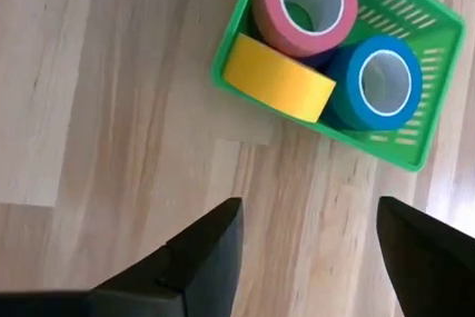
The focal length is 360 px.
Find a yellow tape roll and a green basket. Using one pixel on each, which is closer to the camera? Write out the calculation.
Yellow tape roll: pixel (278, 81), depth ≈ 17.3 cm
Green basket: pixel (402, 13), depth ≈ 25.1 cm
Depths: 17.3 < 25.1
Answer: yellow tape roll
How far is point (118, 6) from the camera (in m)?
0.21
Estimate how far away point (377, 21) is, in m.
0.27
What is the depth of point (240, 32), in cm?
18.5
